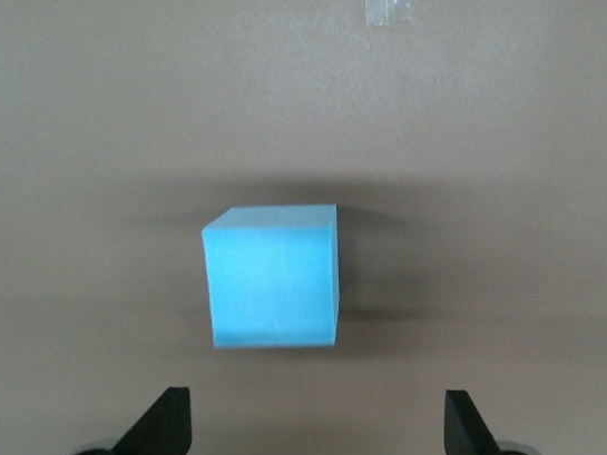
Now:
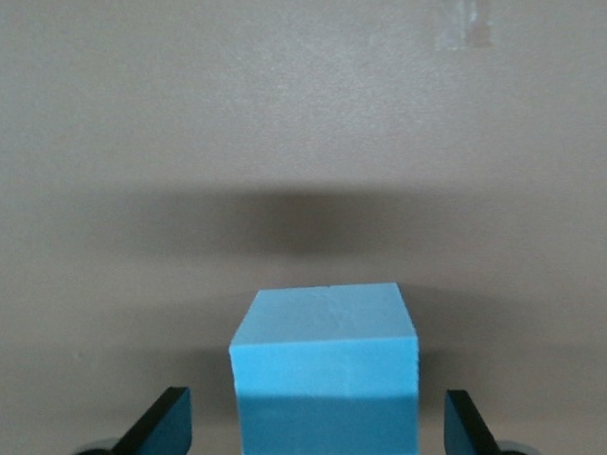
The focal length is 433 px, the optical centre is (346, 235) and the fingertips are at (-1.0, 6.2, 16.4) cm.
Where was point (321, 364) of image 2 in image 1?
[265, 244]
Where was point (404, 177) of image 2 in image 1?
[342, 122]
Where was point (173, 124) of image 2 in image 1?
[167, 77]
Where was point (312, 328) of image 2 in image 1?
[262, 222]
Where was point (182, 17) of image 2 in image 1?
out of view
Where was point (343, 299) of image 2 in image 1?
[291, 211]
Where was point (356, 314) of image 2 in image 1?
[297, 217]
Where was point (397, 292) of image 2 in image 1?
[334, 208]
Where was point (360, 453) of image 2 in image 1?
[293, 309]
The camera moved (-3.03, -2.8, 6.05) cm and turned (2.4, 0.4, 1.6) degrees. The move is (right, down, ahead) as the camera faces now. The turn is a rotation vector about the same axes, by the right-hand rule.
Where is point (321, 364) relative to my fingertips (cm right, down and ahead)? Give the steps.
In image 1: (265, 244)
Lens distortion: small
Without the rotation = (265, 244) rotated by (-2.4, -0.4, -1.6) degrees = (262, 265)
Parallax in y = 265 - 364 = -99 px
Pixels from centre = 265 - 235 = 30 px
Depth = (focal length · move down - pixels from centre · move ahead) / parallax = (433 · (-2.8) - 30 · 6.05) / (-99) = (-1212.4 - 181.5) / (-99) = -1393.9 / (-99) = 14.1 cm
Right of the camera = (x - centre x) · depth / focal length = (321 - 346) · 14.1 / 433 = -0.8 cm
Down from the camera = (y - centre y) · depth / focal length = (364 - 235) · 14.1 / 433 = 4.2 cm
Offset = (right, down, depth) - fingertips = (-0.8, 4.2, 14.1) - (-1.0, 6.2, 16.4) = (0.2, -2.0, -2.3) cm
Between the fingers? no
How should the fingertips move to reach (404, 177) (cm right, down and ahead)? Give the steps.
In image 1: (342, 122)
Lens distortion: small
Without the rotation = (342, 122) rotated by (-2.4, -0.4, -1.6) degrees = (336, 141)
Parallax in x = 336 - 404 = -68 px
Pixels from centre = 336 - 346 = -10 px
Depth = (focal length · move right - pixels from centre · move ahead) / parallax = (433 · (-3.03) - (-10) · 6.05) / (-68) = (-1311.99 - (-60.5)) / (-68) = -1251.49 / (-68) = 18.4 cm
Right of the camera = (x - centre x) · depth / focal length = (404 - 346) · 18.4 / 433 = 2.5 cm
Down from the camera = (y - centre y) · depth / focal length = (177 - 235) · 18.4 / 433 = -2.5 cm
Offset = (right, down, depth) - fingertips = (2.5, -2.5, 18.4) - (-1.0, 6.2, 16.4) = (3.5, -8.7, 2.0) cm
Between the fingers? no
